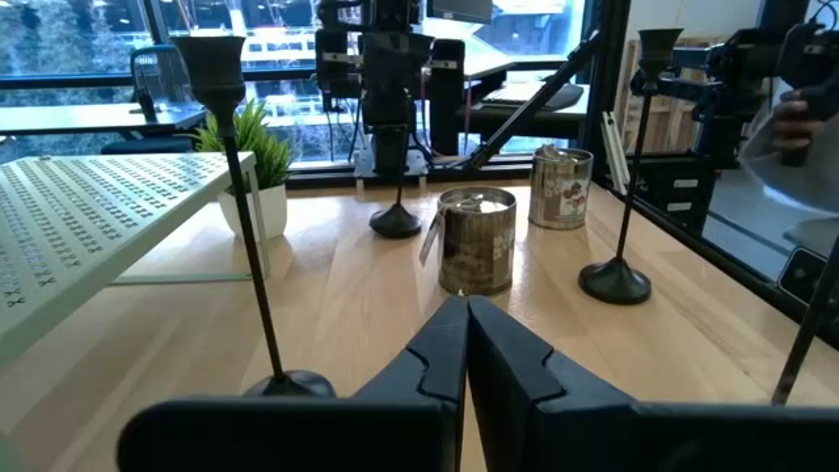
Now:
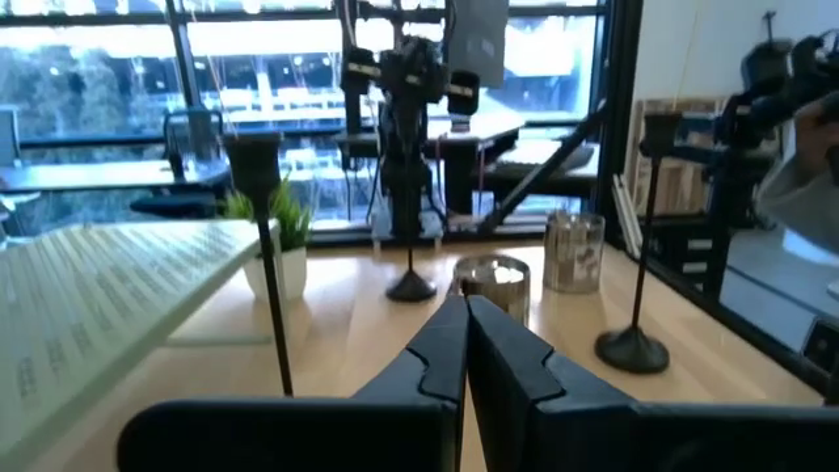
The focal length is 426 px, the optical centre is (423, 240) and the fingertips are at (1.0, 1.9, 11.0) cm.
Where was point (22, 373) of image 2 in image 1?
out of view
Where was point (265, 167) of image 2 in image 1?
[225, 71]
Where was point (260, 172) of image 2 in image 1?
[219, 76]
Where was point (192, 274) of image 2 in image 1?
[157, 203]
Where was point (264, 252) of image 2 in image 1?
[235, 184]
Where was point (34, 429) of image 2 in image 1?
out of view
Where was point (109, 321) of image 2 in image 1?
[67, 252]
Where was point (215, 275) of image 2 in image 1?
[182, 203]
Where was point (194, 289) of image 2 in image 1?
[159, 215]
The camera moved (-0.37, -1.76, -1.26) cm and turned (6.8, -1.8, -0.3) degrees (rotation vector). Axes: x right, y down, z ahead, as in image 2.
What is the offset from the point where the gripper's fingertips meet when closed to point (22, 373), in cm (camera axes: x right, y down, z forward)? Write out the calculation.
In image 1: out of view, so can't triangulate
Estimated depth ≈ 19.3 cm
Right of the camera ≈ -18.4 cm
Down from the camera ≈ 6.1 cm
From the fingertips = (right, down, depth) − fingertips = (-18.4, 6.1, 19.3) − (1.0, 1.9, 11.0) = (-19.4, 4.2, 8.3) cm
Between the fingers? no
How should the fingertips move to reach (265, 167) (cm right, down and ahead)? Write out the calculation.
In image 1: (225, 71)
Lens distortion: small
With the camera's turn undone = (225, 71) rotated by (-6.8, 1.8, 0.3) degrees = (249, 128)
Disparity in y = 128 − 167 = -39 px
Pixels from centre = 128 − 240 = -112 px
Depth = (focal length × move down − pixels from centre × move ahead) ÷ disparity = (426 × (-1.76) − (-112) × (-1.26)) ÷ (-39) = (-749.76 − 141.12) ÷ (-39) = -890.88 ÷ (-39) = 22.8 cm
Right of the camera = (x − centre x) × depth ÷ focal length = (265 − 423) × 22.8 ÷ 426 = -8.5 cm
Down from the camera = (y − centre y) × depth ÷ focal length = (167 − 240) × 22.8 ÷ 426 = -3.9 cm
From the fingertips = (right, down, depth) − fingertips = (-8.5, -3.9, 22.8) − (1.0, 1.9, 11.0) = (-9.5, -5.8, 11.8) cm
Between the fingers? no
